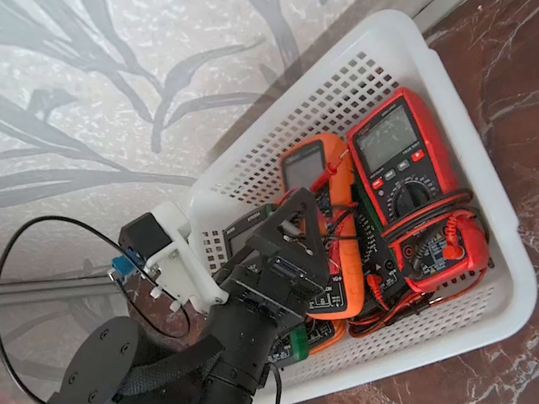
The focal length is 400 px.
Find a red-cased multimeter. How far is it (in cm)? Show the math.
Position in the image: (432, 232)
Opposite edges: (374, 110), (457, 275)
Size in pixels = √((457 - 374)² + (275 - 110)²) = 185 px
True size ≈ 16.6 cm
Depth = focal length · true size / size in pixels = 400 · 16.6 / 185 = 35.9 cm
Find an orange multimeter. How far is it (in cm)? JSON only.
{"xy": [317, 168], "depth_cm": 40.8}
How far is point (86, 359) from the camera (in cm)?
24.0
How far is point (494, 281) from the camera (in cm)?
33.3
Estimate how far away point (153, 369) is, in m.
0.228
